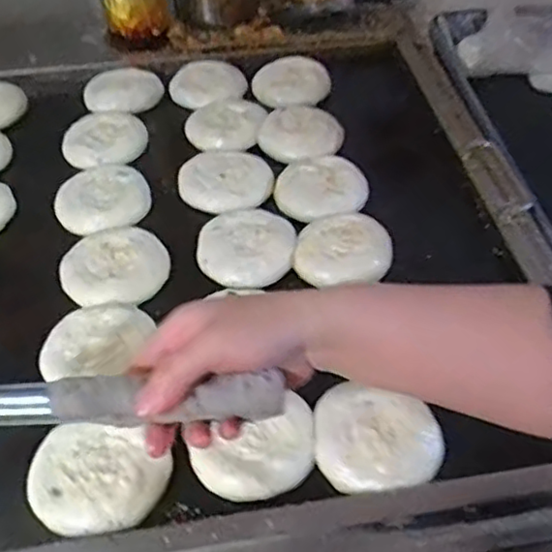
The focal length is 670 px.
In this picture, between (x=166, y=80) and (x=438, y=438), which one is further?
(x=166, y=80)

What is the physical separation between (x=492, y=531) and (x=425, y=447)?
77 mm

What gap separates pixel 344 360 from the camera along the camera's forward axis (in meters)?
0.40

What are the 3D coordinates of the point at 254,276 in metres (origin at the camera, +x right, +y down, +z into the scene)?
(-0.022, 0.001, 0.672)

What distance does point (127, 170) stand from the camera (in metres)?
0.78

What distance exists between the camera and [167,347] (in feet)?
1.35

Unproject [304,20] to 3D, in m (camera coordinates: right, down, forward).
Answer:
(0.049, -0.428, 1.132)

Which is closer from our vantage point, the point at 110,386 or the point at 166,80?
the point at 110,386

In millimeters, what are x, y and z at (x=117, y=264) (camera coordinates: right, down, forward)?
(-156, -11, 662)

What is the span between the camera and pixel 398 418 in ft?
1.73

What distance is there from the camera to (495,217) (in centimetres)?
71.5

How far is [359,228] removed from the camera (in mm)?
690

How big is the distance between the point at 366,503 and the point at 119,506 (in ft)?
0.60

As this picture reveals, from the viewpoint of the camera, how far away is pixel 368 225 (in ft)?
2.28

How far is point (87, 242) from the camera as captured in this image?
2.278 feet

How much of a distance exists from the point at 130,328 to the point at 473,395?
1.103 ft

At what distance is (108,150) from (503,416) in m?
0.59

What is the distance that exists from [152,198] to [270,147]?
0.530 ft

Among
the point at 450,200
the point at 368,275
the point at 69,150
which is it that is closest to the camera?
the point at 368,275

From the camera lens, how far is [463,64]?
1044 millimetres

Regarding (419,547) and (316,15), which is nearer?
(419,547)

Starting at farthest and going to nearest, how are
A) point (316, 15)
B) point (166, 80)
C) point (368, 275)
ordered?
point (316, 15) > point (166, 80) > point (368, 275)

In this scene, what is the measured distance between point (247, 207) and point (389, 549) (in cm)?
38.8
